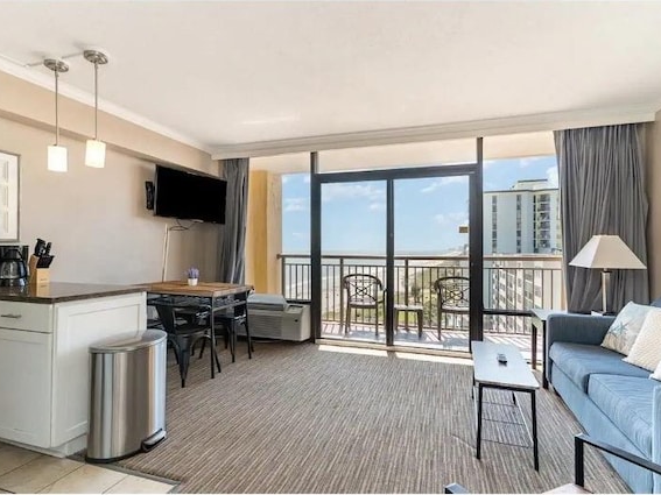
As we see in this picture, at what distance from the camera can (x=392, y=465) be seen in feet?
6.54

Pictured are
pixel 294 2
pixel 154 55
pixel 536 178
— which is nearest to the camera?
pixel 294 2

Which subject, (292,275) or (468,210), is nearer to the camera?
(468,210)

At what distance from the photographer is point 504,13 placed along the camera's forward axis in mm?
2011

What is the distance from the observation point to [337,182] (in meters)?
4.64

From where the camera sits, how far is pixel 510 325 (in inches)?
176

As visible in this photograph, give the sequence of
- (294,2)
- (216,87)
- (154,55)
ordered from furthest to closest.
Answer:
(216,87), (154,55), (294,2)

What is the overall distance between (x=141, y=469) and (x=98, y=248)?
2.32 metres

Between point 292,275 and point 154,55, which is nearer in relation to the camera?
point 154,55

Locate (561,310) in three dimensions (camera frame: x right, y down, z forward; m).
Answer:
(2.52, 0.69, 3.98)

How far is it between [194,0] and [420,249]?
3361 mm

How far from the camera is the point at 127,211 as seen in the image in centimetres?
384

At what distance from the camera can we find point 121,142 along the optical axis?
354 cm

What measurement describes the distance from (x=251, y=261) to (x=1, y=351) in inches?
144

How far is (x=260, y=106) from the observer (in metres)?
3.42

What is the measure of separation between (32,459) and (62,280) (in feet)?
5.35

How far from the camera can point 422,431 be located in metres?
2.37

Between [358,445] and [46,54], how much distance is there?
3.29 metres

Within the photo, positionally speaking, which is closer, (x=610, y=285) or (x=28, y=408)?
(x=28, y=408)

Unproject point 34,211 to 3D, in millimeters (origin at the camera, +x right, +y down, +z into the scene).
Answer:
(-2404, -294, 2959)

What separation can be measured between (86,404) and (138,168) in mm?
2636

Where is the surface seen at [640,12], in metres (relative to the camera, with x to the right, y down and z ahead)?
(1.70, -1.29, 2.00)

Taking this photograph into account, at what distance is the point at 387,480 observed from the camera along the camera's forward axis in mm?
1857
